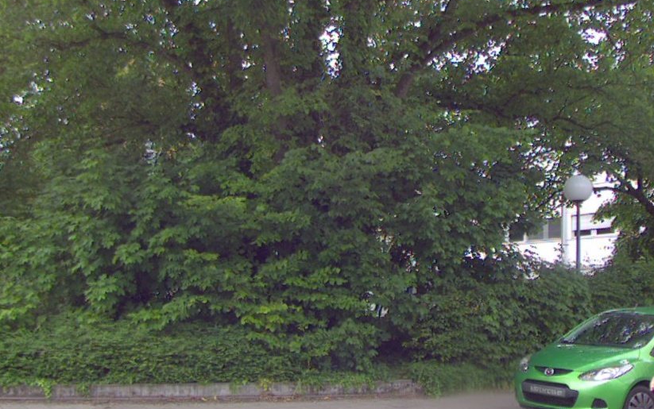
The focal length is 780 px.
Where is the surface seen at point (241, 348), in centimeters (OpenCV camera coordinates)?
(-128, 208, 1163)

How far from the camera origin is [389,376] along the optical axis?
40.7 feet

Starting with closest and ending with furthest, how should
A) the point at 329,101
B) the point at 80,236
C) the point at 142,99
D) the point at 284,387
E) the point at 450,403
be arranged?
the point at 450,403
the point at 284,387
the point at 80,236
the point at 329,101
the point at 142,99

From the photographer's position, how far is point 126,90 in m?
14.8

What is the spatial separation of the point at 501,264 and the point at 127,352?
6519 mm

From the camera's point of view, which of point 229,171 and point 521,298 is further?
point 521,298

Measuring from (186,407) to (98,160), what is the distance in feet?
14.2

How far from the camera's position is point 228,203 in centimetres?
1331

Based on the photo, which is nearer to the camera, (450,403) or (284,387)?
(450,403)

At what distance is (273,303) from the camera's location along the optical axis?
39.1 ft

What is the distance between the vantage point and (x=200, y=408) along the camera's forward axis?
9.46m

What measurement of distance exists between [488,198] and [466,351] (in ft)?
8.14

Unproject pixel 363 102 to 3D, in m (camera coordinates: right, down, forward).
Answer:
(0.60, -1.64, 13.50)

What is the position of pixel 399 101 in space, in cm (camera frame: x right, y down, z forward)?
(110, -153, 1247)

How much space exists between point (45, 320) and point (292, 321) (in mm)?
3905

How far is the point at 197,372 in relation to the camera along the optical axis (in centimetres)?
1140

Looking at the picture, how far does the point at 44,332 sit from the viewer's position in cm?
1121

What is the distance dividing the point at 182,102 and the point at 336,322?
18.0 ft

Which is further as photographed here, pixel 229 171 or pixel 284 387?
pixel 229 171

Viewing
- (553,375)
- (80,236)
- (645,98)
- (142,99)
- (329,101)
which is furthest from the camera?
(142,99)

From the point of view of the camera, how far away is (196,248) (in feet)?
40.8

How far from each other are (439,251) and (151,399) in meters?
5.28

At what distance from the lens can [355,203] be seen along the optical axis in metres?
13.7
